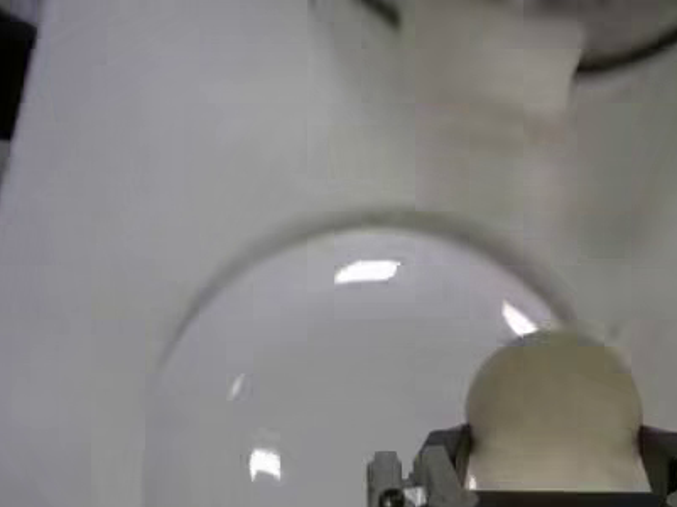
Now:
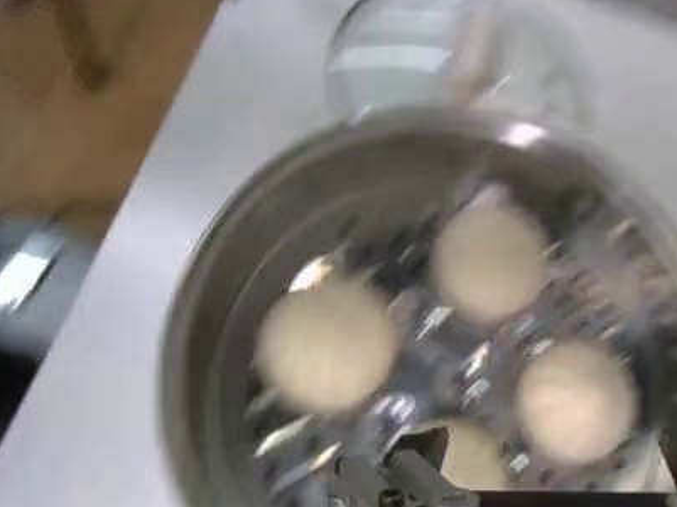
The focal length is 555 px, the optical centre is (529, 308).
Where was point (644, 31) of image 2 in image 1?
out of view
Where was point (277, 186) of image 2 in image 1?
out of view
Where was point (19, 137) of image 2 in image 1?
out of view
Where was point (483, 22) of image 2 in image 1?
out of view
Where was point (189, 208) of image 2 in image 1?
out of view
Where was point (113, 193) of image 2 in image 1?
out of view
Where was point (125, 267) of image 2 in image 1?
out of view
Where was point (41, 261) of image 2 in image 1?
out of view
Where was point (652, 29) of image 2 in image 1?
out of view
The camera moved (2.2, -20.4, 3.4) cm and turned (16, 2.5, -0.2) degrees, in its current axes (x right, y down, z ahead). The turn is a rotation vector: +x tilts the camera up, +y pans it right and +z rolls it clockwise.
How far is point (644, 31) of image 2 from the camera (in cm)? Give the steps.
In image 1: out of view, so can't triangulate
Depth: about 71.6 cm
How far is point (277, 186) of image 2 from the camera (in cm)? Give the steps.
In image 1: out of view, so can't triangulate
Depth: about 28.9 cm
